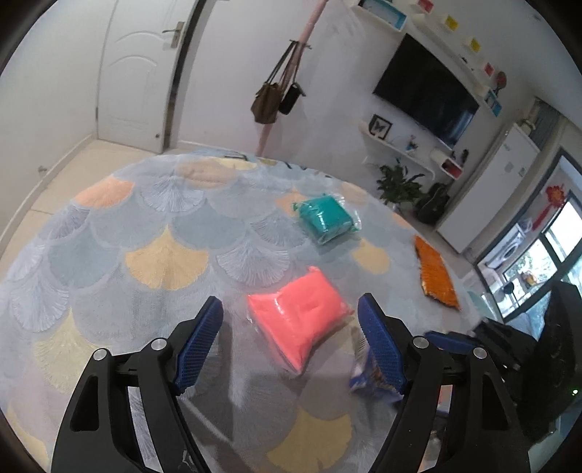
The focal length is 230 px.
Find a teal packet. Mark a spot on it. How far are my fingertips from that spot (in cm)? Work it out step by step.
Where the fingertips would meet: pixel (290, 299), depth ~ 13.1 cm
Teal packet: pixel (327, 218), depth ~ 20.0 cm
Forward = object depth - fingertip depth = 20.0 - 13.1 = 6.9 cm
Right of the fingertips ~ 3.3 cm
Down from the fingertips ~ -5.5 cm
Distance = sqrt(forward**2 + right**2 + down**2) = sqrt(6.9**2 + 3.3**2 + (-5.5)**2) = 9.4 cm
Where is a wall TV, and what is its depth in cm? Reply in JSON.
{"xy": [426, 95], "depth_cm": 122.0}
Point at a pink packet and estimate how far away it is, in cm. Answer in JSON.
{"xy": [298, 320], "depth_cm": 12.7}
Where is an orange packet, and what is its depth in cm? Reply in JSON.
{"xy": [437, 277], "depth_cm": 25.1}
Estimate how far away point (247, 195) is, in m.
0.21
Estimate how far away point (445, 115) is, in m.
1.33
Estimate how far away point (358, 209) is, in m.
0.28
